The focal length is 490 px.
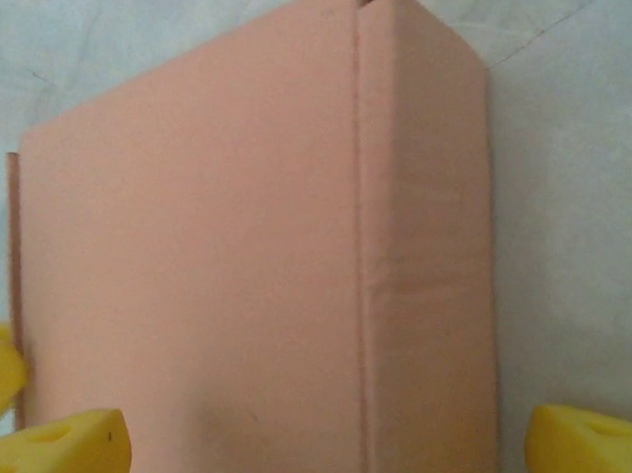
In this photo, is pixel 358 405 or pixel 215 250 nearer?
pixel 358 405

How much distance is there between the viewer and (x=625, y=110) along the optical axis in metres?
0.09

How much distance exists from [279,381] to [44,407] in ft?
0.35

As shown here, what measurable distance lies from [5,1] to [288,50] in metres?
0.28

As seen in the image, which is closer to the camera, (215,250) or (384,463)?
(384,463)

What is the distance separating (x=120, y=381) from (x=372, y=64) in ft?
0.32

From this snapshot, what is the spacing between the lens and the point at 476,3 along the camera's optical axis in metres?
0.11

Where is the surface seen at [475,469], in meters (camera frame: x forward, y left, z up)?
(0.092, -0.030, -0.045)

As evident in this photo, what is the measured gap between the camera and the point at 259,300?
3.50 inches

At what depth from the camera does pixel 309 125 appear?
0.08 m

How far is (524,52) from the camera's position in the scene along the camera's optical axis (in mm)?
100

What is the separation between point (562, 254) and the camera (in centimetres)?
9.4

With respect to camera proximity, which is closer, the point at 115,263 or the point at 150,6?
the point at 115,263

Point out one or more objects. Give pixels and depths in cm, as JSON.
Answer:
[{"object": "box", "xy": [213, 298], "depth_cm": 9.8}]

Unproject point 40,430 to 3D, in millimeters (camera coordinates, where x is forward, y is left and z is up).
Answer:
(81, 46, -33)

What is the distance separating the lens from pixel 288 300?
3.33 inches

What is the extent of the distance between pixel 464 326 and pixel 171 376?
64mm

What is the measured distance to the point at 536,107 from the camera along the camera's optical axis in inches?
3.86
